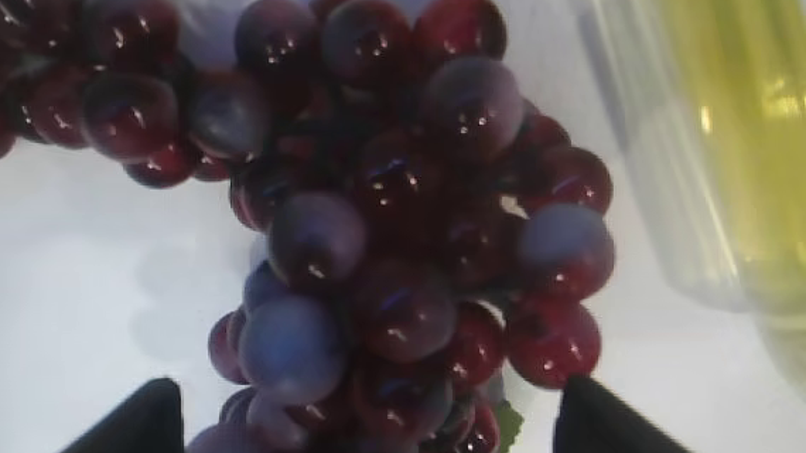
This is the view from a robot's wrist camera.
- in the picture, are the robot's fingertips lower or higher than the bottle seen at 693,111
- In the picture, the robot's fingertips appear lower than the bottle seen at 693,111.
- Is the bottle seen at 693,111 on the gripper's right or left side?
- Looks like right.
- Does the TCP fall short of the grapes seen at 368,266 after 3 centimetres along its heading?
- No
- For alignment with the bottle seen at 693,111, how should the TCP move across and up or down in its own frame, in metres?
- You'd move 0.08 metres to the right and 0.04 metres up.
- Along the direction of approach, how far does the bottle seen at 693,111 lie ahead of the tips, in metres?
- It's 0.07 metres.
